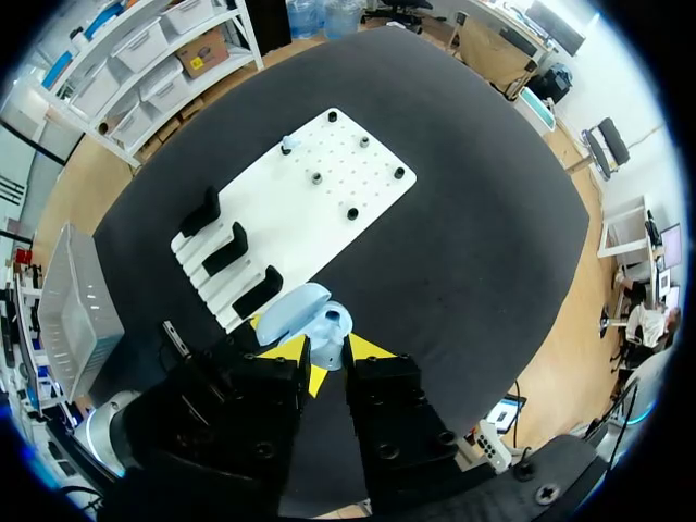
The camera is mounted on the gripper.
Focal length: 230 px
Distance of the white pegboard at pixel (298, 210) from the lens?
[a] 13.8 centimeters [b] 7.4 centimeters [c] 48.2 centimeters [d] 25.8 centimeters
[d]
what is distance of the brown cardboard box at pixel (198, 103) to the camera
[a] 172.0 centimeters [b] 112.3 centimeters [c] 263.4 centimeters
[b]
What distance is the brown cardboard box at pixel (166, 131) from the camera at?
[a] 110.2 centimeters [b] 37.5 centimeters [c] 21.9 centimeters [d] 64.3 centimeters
[a]
